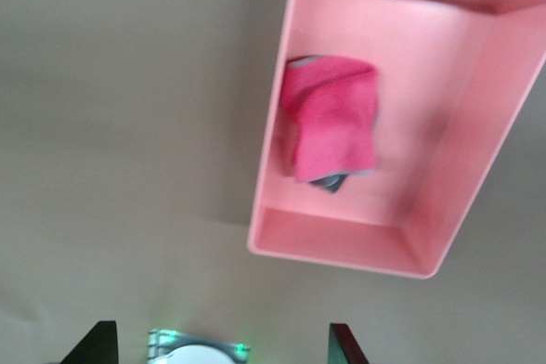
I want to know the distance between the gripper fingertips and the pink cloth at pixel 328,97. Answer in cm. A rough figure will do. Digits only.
32

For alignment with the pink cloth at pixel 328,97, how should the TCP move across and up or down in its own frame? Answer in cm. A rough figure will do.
right by 10, then up by 15

